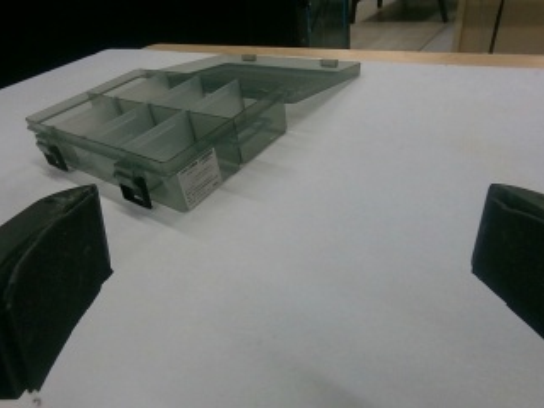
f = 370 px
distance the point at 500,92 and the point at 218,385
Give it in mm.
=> Approximately 318 mm
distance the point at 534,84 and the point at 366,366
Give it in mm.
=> Approximately 299 mm
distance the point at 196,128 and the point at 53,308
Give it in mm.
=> Approximately 234 mm
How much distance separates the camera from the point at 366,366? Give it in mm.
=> Approximately 147 mm
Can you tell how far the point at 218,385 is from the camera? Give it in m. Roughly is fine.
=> Approximately 0.15 m
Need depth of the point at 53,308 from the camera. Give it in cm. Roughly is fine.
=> Approximately 7 cm
